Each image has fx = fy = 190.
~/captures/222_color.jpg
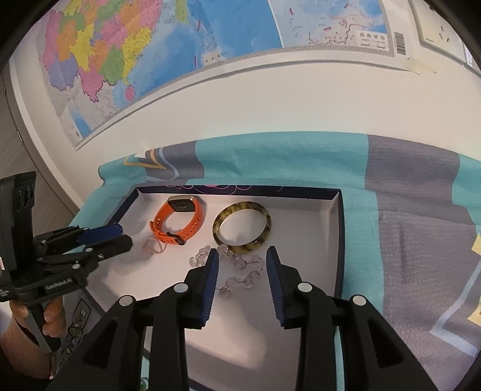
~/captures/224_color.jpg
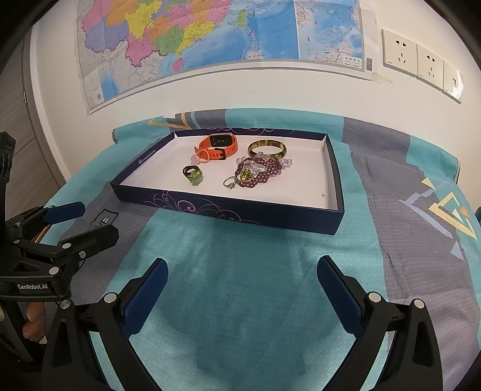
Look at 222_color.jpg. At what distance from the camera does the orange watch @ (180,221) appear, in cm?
roughly 22.7 cm

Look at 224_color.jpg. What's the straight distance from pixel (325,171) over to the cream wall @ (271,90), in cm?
roughly 22.1 cm

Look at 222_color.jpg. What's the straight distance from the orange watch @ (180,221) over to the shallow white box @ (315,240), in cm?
roughly 16.3 cm

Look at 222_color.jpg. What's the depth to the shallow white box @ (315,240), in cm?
roughly 15.9 cm

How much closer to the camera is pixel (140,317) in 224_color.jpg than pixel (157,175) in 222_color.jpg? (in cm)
29.9 cm

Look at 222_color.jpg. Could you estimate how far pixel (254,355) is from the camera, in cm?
roughly 10.6 cm

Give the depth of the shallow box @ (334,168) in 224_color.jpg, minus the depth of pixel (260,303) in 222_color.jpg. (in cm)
6.6 cm

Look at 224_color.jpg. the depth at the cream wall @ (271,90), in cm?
roughly 32.6 cm

